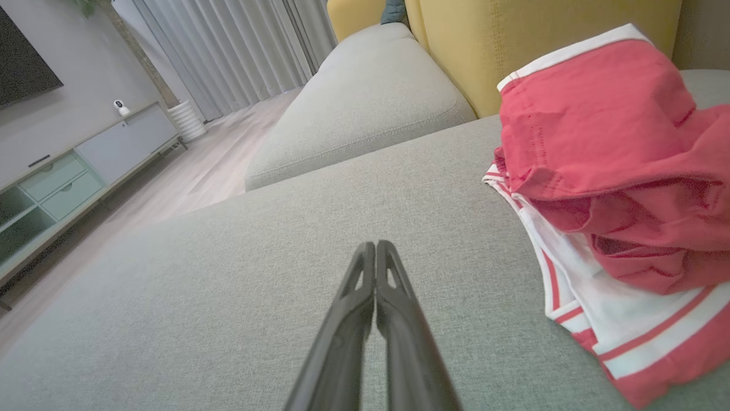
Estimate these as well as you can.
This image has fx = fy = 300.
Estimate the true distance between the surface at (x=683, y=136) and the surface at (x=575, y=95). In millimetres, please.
65
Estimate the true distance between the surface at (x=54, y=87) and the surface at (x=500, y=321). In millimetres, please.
3352
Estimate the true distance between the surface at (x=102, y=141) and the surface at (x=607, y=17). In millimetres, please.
2927
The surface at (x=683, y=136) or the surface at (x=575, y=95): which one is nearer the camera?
surface at (x=683, y=136)
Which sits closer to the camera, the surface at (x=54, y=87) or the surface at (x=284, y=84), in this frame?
surface at (x=54, y=87)
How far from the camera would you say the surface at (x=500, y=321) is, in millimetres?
182
